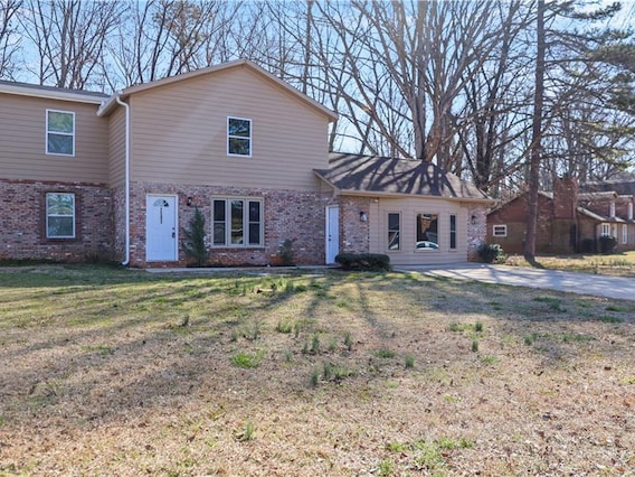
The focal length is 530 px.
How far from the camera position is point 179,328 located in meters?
6.60

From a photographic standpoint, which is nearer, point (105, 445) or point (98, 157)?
point (105, 445)

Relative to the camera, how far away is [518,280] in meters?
14.2

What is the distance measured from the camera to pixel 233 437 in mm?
3470

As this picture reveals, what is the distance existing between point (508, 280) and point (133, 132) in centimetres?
1108

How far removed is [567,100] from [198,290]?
62.3 ft

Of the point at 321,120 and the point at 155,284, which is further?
the point at 321,120

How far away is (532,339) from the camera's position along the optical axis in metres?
6.41

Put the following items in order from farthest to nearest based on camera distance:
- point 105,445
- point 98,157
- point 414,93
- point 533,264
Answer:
point 414,93 → point 533,264 → point 98,157 → point 105,445

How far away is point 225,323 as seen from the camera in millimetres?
7038

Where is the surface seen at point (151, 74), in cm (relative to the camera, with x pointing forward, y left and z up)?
(2817, 884, 872)

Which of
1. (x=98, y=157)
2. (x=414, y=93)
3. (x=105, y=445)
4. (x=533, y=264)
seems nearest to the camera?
(x=105, y=445)

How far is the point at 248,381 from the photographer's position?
4.64 meters

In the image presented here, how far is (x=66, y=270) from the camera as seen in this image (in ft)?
44.6

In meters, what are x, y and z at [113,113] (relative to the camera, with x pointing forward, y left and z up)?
(16.24, 6.27, 3.83)

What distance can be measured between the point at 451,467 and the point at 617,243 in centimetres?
3951

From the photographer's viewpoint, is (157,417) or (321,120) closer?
(157,417)

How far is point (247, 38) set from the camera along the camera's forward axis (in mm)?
28781

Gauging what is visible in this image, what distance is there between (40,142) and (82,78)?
1350 cm

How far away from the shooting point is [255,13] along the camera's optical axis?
2880cm

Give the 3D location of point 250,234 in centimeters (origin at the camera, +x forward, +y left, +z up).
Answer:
(1685, 212, 12)

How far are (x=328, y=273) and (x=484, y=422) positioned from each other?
36.0 ft

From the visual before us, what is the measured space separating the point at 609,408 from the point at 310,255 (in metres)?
13.7
